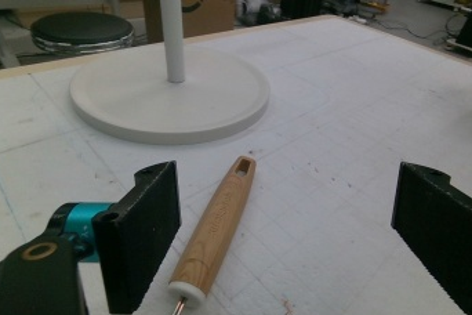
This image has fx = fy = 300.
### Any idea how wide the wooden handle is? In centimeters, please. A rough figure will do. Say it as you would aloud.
two centimetres

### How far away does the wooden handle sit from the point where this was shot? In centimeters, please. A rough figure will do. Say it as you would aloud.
sixteen centimetres

